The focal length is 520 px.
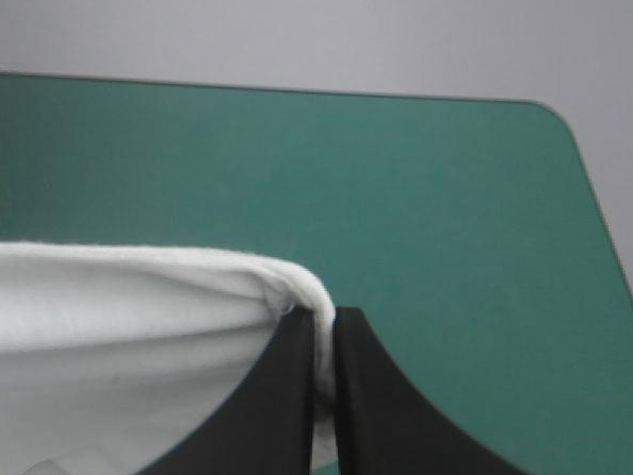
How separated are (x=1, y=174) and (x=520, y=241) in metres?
0.312

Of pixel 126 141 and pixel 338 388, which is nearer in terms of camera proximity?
pixel 338 388

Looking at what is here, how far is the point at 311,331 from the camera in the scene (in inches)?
4.24

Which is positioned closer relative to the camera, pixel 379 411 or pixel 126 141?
pixel 379 411

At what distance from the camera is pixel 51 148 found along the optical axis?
0.955 ft

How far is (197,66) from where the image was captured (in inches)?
13.33

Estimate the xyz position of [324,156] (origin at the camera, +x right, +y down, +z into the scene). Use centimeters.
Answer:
(0.5, -5.2, 33.7)

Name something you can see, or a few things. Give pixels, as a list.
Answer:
- T-shirt (136,297)

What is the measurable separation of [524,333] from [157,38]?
296 millimetres

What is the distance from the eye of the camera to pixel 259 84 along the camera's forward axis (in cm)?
34.7

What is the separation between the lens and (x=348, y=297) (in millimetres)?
304

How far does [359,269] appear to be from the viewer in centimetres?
31.2

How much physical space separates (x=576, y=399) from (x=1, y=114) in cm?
36.5

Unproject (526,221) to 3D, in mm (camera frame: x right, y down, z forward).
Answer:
(141, -11, 356)

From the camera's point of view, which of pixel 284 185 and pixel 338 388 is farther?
pixel 284 185

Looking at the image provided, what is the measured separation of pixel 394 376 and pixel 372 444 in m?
0.021

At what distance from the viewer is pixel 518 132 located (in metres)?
0.386

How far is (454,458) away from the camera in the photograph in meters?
0.067
